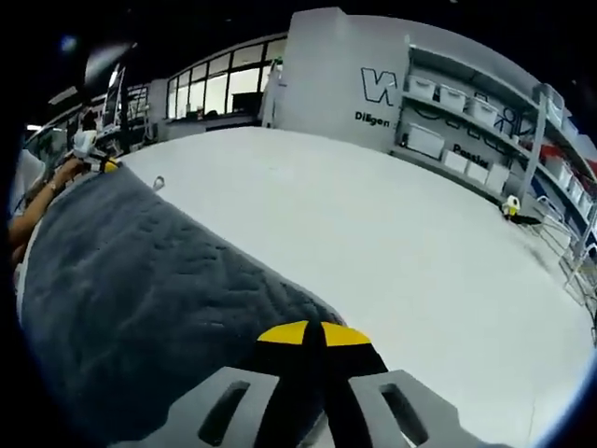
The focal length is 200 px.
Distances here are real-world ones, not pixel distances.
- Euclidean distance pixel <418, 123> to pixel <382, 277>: 2.45 meters.
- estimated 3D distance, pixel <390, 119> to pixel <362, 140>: 0.48 meters.
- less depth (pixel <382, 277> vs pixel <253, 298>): Pixel <253, 298>.
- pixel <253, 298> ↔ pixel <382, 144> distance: 2.54 meters.
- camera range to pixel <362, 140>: 2.29 meters.
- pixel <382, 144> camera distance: 2.18 meters.
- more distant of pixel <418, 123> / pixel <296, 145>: Pixel <418, 123>.
